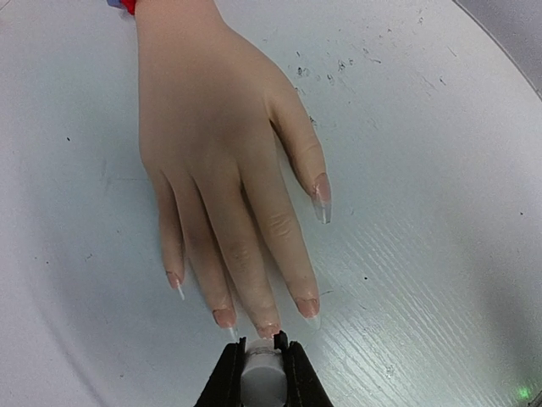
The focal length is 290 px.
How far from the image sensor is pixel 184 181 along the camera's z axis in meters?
0.133

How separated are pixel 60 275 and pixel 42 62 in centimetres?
18.3

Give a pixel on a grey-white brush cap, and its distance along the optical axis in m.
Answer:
[263,375], 0.075 m

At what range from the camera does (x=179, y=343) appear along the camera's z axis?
14.6 centimetres

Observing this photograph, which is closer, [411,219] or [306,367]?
[306,367]

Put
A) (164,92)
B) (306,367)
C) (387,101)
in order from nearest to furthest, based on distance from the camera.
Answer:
1. (306,367)
2. (164,92)
3. (387,101)

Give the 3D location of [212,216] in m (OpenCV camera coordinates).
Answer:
(-0.023, 0.006, 0.130)

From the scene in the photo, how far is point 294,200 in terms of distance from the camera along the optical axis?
15.1 centimetres

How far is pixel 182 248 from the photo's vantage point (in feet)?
0.485

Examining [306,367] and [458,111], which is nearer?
[306,367]

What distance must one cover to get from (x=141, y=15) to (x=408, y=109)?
6.52 inches

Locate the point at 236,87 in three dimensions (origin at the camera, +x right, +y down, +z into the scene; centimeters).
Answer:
(-1.3, -5.4, 12.8)

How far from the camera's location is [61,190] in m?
0.164

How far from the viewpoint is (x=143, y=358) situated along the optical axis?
0.146 meters

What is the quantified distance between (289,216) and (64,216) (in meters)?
0.146

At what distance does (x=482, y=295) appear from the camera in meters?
0.136

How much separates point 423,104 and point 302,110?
7.9cm

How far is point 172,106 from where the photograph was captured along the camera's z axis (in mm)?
130
